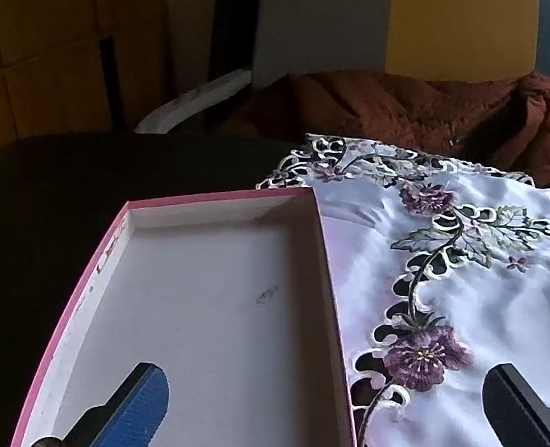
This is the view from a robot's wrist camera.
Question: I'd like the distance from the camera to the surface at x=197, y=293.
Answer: Looking through the camera, the surface at x=197, y=293 is about 29.1 cm away.

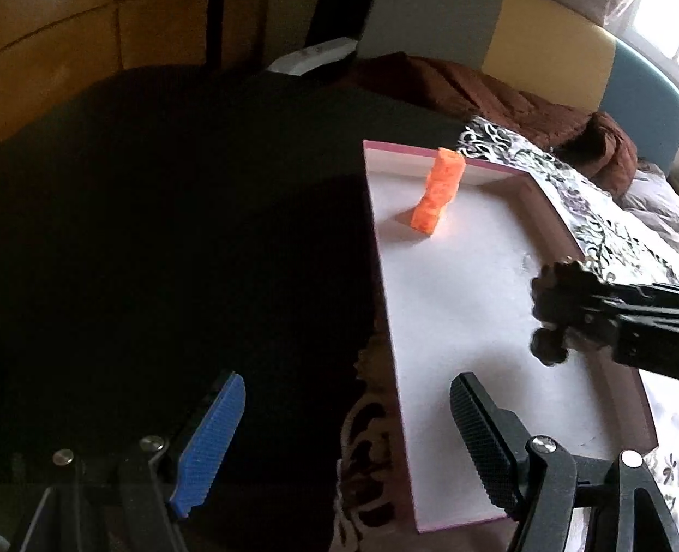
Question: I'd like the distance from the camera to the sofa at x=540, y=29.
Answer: Looking through the camera, the sofa at x=540, y=29 is about 61.6 cm away.

